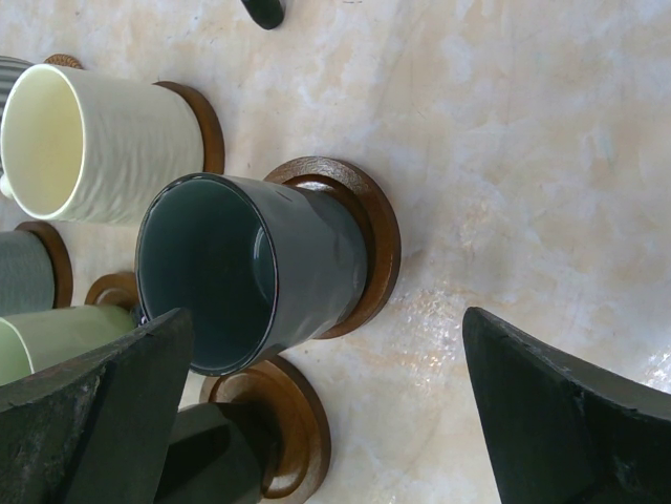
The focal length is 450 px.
how far is the surface at x=213, y=200 from the surface at x=451, y=201 in real life
(A) 4.8in (B) 9.8in
-> (A)
Which one is more in the foreground, the surface at x=634, y=43 or the surface at x=396, y=355?
(A) the surface at x=634, y=43 (B) the surface at x=396, y=355
-> (A)
Please verify whether the lens is less than 21in from the surface at x=296, y=100.
(A) Yes (B) No
-> (A)
